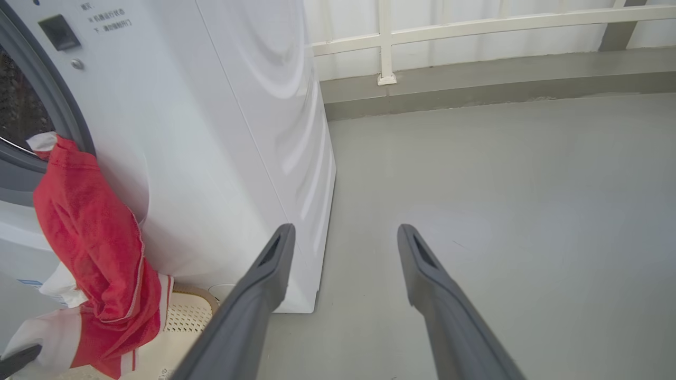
(1) For this image, determine the depth of the spot at (x=383, y=213). In cm, please. Number only.
Solution: 64.3
(2) Tell me how far into the scene the spot at (x=155, y=228) sits, measured from the camera. In cm, please. Number only.
Solution: 30.9
(3) Need depth of the spot at (x=617, y=222) from the camera. In cm, please. Number only.
Solution: 51.1
(4) Looking at this photo, what's the depth of the spot at (x=134, y=31), in cm? Number only.
Solution: 16.1
(5) Which is closer to the camera if you compare the spot at (x=491, y=225) and the spot at (x=545, y=79)?
Solution: spot at (x=491, y=225)
(6) Let me know the depth of the spot at (x=315, y=200). In cm, please. Number only.
Solution: 50.9
